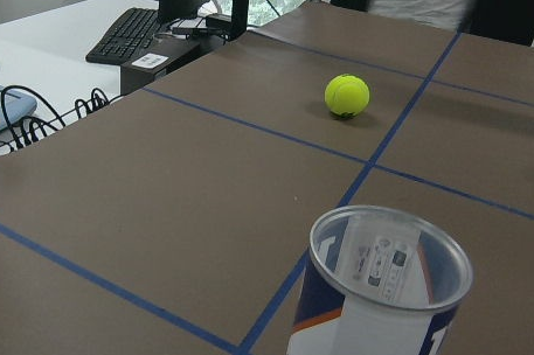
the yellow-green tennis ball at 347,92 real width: 6.9 cm
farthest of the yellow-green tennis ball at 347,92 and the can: the yellow-green tennis ball
